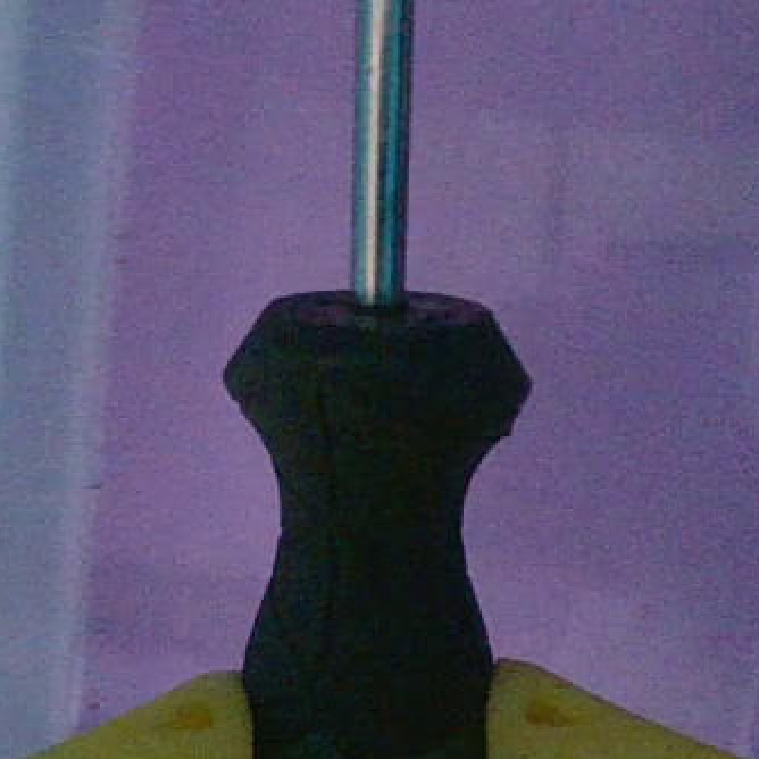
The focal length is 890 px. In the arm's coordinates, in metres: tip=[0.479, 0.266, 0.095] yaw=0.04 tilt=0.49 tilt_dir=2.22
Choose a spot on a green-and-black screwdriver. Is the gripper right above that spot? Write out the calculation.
Green-and-black screwdriver: at (371, 521)
Going straight down, the gripper lands at: (370, 721)
Offset right in the picture ≈ 0.005 m
Offset up in the picture ≈ 0.025 m
Picture right, in the arm's axes = (cos(yaw), sin(yaw)) = (cos(0.04), sin(0.04)) = (0.999, 0.040)
Picture up, in the arm's axes = (-sin(yaw), cos(yaw)) = (-0.040, 0.999)
Move = offset right * picture right + offset up * picture up = 0.005 * (0.999, 0.040) + 0.025 * (-0.040, 0.999) = (0.004, 0.025) m
Target = tip + move = (0.479, 0.266) + (0.004, 0.025) = (0.483, 0.291) m
Length of the move = sqrt(0.004^2 + 0.025^2) = 0.025 m
Lined up (within 0.02 m)? 0.025 >= 0.02, so no
